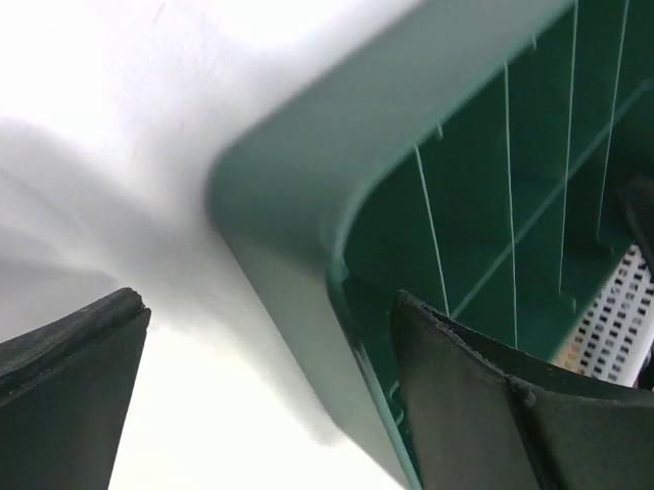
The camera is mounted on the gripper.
Only counting the approach direction, the tray at (372, 143) is forward of the fingertip plane by 27 millimeters.
I need to move sideways to line up with the tray at (372, 143), and the move is 32 millimeters right.
